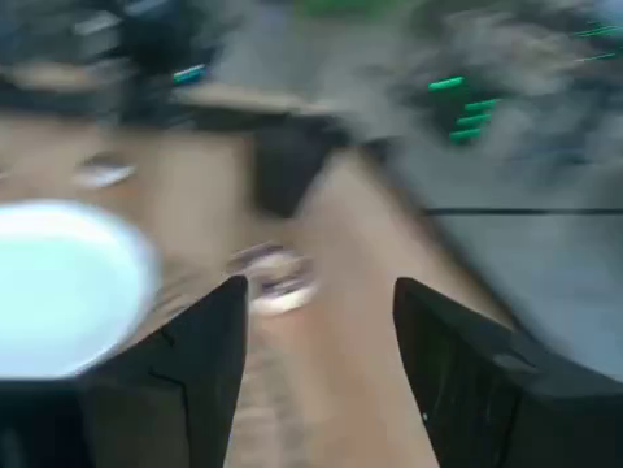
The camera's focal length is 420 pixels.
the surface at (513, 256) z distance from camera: 2.49 meters
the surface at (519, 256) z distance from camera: 2.52 meters
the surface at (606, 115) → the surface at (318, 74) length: 2.22 meters
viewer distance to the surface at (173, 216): 0.48 meters
